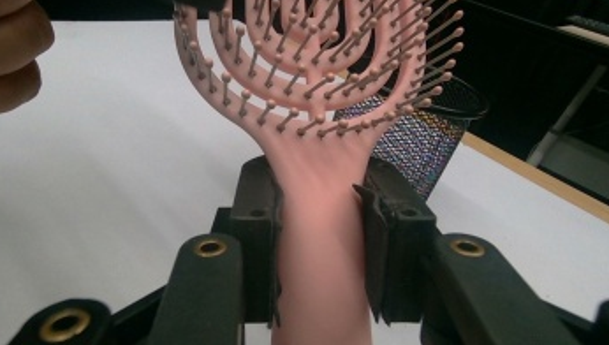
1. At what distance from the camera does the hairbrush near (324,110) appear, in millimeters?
Roughly 88 mm.
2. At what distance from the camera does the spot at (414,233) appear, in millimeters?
73 mm from the camera.
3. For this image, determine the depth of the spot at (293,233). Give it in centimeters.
Around 8.6 cm.
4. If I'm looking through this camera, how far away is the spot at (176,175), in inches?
Looks like 10.1 in.
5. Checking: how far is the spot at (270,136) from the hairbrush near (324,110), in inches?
Looks like 0.5 in.
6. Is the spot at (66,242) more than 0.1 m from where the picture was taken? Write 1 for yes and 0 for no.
1
